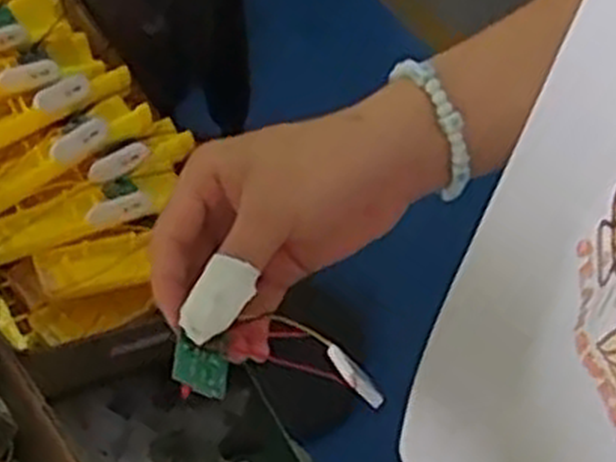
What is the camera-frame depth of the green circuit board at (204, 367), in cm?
41.2
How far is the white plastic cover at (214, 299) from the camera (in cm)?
41.8
